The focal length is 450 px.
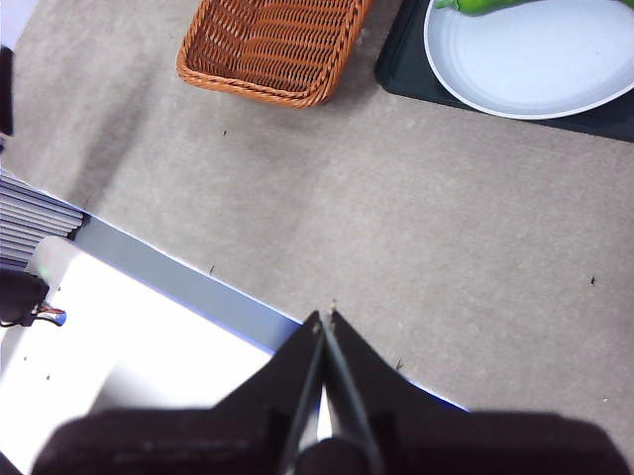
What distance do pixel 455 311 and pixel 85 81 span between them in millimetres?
589

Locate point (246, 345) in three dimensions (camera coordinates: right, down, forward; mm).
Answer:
(-79, 111, 450)

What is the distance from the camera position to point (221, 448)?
0.173 feet

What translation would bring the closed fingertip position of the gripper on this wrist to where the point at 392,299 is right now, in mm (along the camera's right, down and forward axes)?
(59, 30, 256)

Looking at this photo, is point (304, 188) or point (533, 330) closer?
point (533, 330)

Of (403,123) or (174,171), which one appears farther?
(174,171)

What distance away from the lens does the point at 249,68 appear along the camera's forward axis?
20.08 inches

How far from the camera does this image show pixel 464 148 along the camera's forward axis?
15.71 inches

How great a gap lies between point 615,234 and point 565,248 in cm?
3.6

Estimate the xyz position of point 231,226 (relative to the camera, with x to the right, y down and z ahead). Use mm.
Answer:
(-100, -11, 476)

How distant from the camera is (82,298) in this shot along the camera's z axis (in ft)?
1.792

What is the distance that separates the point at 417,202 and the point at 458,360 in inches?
5.50

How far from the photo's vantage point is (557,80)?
1.236 feet

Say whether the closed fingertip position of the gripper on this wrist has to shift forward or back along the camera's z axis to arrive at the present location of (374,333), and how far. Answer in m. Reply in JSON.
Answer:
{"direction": "forward", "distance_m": 0.255}

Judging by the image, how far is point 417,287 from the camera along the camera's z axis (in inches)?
15.12

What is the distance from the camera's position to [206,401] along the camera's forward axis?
45.2 cm

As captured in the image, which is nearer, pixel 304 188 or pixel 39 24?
pixel 304 188

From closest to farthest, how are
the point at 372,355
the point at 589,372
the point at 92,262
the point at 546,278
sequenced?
the point at 372,355 → the point at 589,372 → the point at 546,278 → the point at 92,262

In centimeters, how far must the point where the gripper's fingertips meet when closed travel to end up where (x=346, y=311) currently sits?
27.4

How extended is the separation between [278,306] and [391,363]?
0.397 feet

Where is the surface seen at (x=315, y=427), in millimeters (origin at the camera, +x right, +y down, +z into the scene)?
(-2, 46, 108)

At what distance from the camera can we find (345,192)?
1.423ft

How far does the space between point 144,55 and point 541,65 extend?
1.597ft

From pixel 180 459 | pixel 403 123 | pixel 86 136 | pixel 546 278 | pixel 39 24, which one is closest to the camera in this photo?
pixel 180 459

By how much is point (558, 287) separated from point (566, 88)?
6.52 inches

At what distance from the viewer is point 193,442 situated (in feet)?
0.174

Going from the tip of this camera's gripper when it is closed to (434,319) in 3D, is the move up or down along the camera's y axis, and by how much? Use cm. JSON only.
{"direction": "down", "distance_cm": 4.3}
